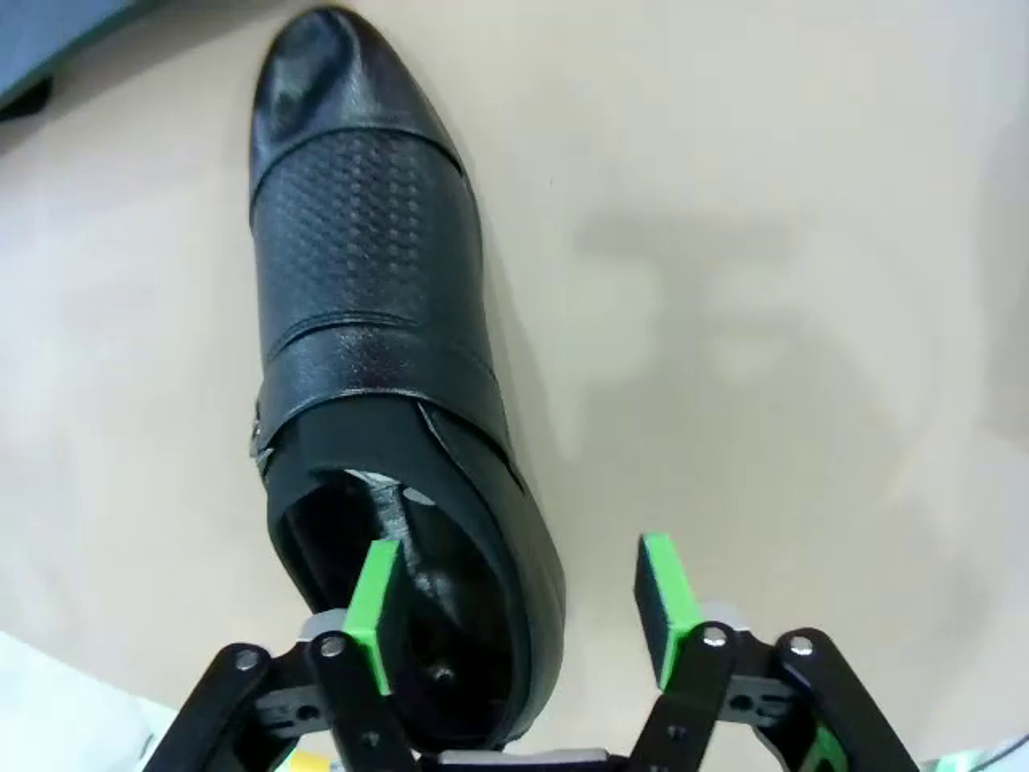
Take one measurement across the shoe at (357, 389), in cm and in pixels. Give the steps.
True size ≈ 6.9 cm
Edge pixels: (258, 413), (490, 358)
Size in pixels = √((490 − 258)² + (413 − 358)²) = 238 px
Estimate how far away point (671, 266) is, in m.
0.205
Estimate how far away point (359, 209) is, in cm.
16.5
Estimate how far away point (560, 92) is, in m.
0.199
